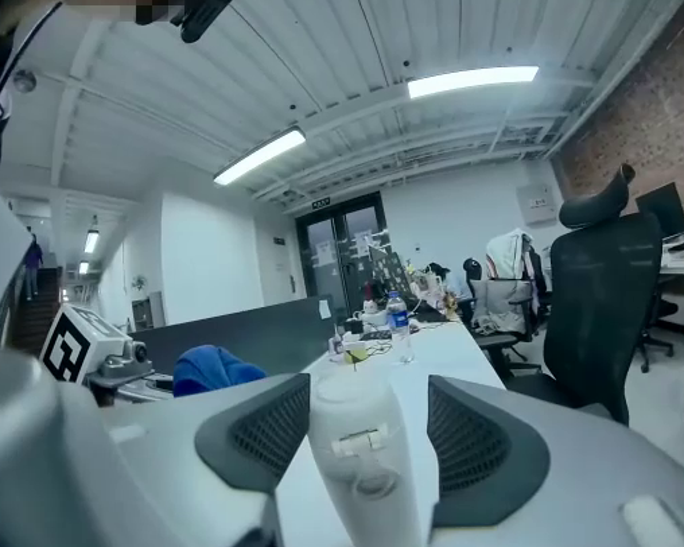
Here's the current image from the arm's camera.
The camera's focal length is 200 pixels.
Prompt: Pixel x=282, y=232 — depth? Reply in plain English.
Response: The distance from the camera to pixel x=282, y=232 is 3.90 m.

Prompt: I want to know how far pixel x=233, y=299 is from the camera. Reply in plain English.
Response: The depth of pixel x=233, y=299 is 2.65 m.

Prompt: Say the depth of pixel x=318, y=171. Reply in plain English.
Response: The camera depth at pixel x=318, y=171 is 2.84 m.

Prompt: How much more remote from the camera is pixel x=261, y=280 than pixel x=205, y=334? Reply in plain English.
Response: Seen from the camera, pixel x=261, y=280 lies further off than pixel x=205, y=334 by about 2.81 m.

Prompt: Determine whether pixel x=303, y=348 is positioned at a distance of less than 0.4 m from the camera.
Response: No

